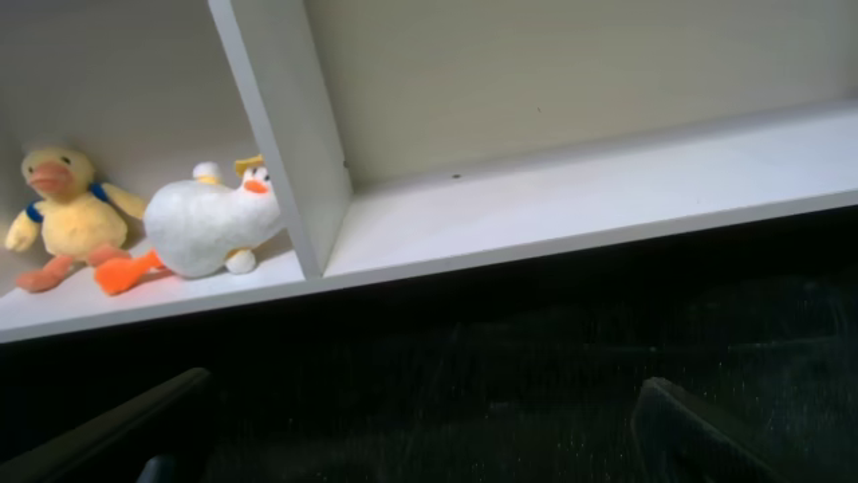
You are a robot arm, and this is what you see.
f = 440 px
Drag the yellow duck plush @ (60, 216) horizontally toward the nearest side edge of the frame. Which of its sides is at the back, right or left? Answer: Right.
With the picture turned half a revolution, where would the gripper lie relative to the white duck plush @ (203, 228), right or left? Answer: Left.
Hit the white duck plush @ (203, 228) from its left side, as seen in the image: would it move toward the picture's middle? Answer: Yes.
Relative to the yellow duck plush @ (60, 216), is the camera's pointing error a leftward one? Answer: No.
